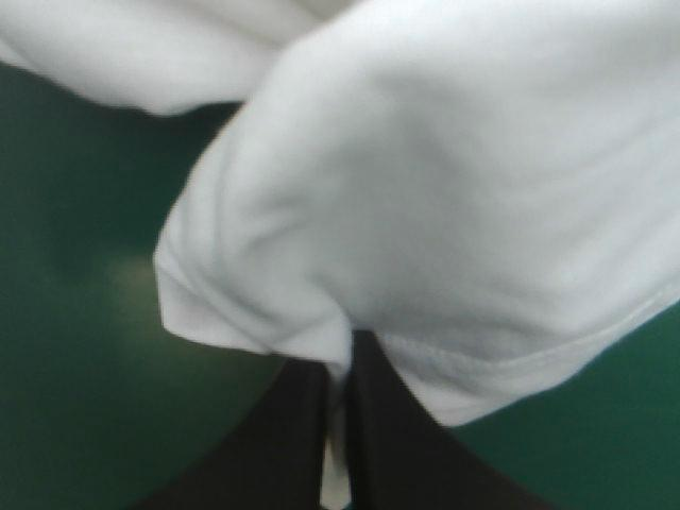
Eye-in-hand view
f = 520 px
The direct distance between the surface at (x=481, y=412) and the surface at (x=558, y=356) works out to 2.2cm.
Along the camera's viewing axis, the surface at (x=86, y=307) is 11.0cm out.
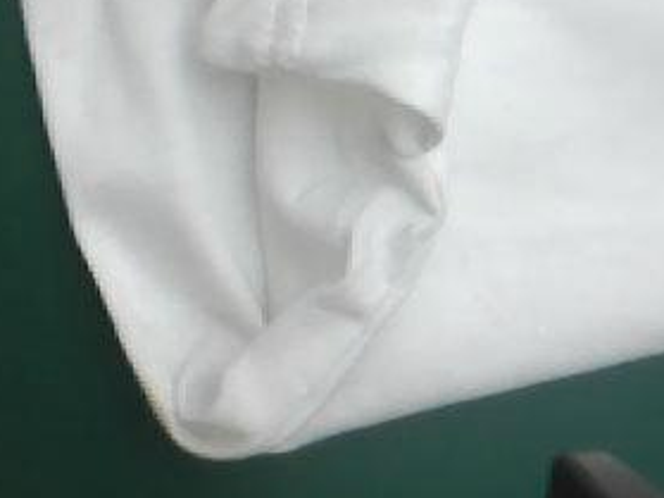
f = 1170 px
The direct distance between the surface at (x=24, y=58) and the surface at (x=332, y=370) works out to 8.1cm.
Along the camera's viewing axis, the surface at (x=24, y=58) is 21.4cm out.
